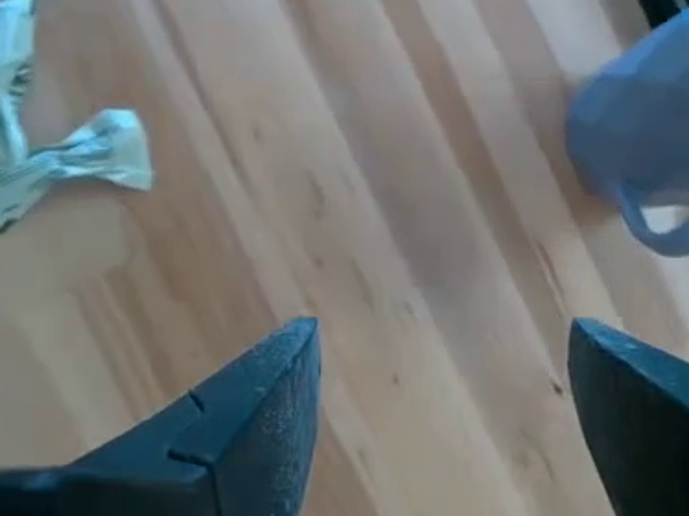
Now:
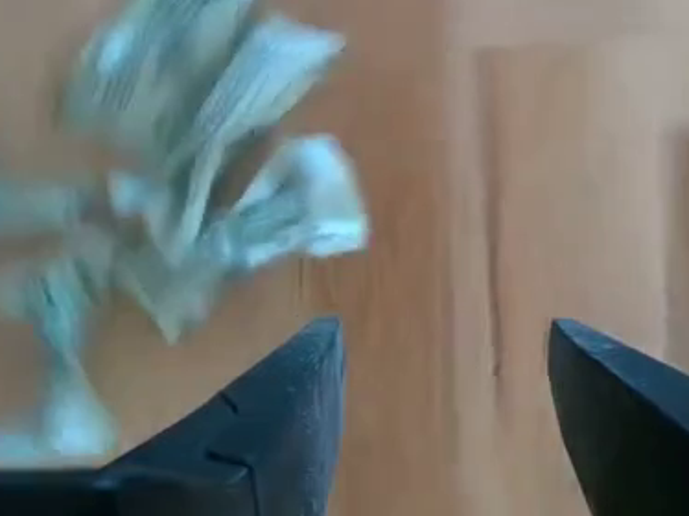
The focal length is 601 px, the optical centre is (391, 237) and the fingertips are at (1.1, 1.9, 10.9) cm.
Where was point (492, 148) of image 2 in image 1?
[174, 33]
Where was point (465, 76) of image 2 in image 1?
out of view
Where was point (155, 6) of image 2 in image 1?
out of view
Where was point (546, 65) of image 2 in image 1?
out of view
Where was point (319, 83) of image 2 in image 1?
[39, 20]
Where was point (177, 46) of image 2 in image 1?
out of view
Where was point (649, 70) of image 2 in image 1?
out of view
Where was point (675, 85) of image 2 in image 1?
out of view
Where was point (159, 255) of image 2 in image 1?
out of view
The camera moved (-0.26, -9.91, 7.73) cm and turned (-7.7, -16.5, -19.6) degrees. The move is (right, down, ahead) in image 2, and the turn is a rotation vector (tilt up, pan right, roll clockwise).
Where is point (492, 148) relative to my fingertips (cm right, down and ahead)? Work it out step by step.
In image 1: (174, 33)
Lens distortion: small
Without the rotation = (174, 33) rotated by (7.7, 16.5, 19.6) degrees = (440, -84)
Disparity in y = -84 - 148 = -232 px
Pixels from centre = -84 - 237 = -321 px
Depth = (focal length * move down - pixels from centre * move ahead) / disparity = (601 * (-9.91) - (-321) * 7.73) / (-232) = (-5955.91 - (-2481.33)) / (-232) = -3474.58 / (-232) = 15.0 cm
Right of the camera = (x - centre x) * depth / focal length = (492 - 391) * 15.0 / 601 = 2.5 cm
Down from the camera = (y - centre y) * depth / focal length = (148 - 237) * 15.0 / 601 = -2.2 cm
Offset = (right, down, depth) - fingertips = (2.5, -2.2, 15.0) - (1.1, 1.9, 10.9) = (1.4, -4.1, 4.1) cm
Would closing now pinch that exact spot? no
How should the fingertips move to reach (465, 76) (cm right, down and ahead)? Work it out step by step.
In image 1: out of view, so can't triangulate
Depth ~ 14.4 cm
Right of the camera = (x - centre x) * depth / focal length = (465 - 391) * 14.4 / 601 = 1.8 cm
Down from the camera = (y - centre y) * depth / focal length = (76 - 237) * 14.4 / 601 = -3.9 cm
Offset = (right, down, depth) - fingertips = (1.8, -3.9, 14.4) - (1.1, 1.9, 10.9) = (0.7, -5.8, 3.5) cm
Would closing now pinch that exact spot? no
